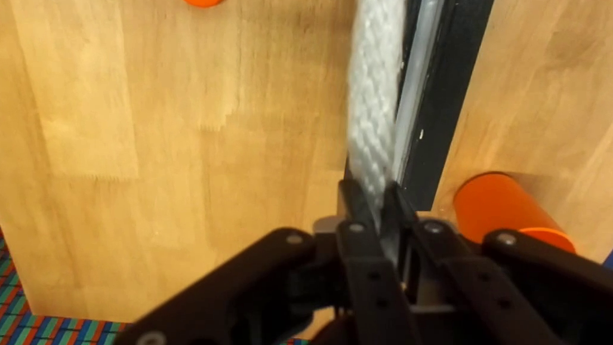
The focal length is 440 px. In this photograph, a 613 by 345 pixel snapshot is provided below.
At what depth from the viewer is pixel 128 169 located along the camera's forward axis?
1.274ft

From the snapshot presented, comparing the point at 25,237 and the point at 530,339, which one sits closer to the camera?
the point at 530,339

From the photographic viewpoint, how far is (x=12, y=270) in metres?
0.927

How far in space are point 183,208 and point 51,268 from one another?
17.9 centimetres

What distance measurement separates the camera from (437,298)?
0.109 m

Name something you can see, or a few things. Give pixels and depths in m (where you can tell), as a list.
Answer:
- rope (378, 61)
- bar (455, 61): 0.267 m

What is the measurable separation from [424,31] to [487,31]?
8.8cm

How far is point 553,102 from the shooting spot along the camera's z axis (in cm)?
34.9

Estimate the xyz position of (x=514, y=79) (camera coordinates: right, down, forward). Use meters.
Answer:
(0.158, -0.071, 0.337)

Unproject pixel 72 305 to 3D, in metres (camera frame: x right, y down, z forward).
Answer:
(-0.271, 0.154, 0.502)

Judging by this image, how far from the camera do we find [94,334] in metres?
0.826

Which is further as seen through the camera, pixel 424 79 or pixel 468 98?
pixel 468 98

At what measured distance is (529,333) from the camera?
79mm

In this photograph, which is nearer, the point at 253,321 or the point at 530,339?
the point at 530,339

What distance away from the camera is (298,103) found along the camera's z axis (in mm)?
350

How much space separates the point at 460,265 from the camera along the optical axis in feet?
0.339

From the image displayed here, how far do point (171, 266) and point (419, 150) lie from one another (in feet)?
0.973

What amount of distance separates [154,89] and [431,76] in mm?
210
